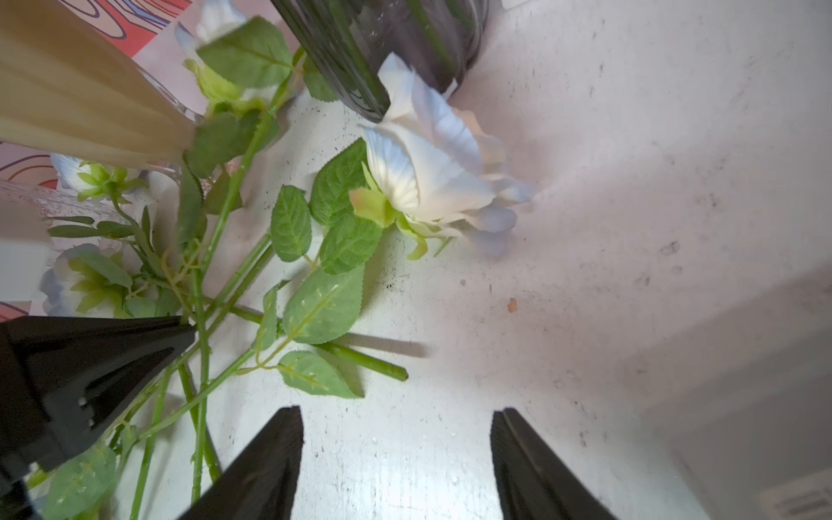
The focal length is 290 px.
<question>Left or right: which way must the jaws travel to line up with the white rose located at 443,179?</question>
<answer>Right</answer>
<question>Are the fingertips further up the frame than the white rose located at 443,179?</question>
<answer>No</answer>
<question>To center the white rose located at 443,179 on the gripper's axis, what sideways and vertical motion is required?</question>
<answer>1.5 centimetres to the right, 6.3 centimetres up</answer>
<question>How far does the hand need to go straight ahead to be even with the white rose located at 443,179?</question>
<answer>5.4 centimetres</answer>
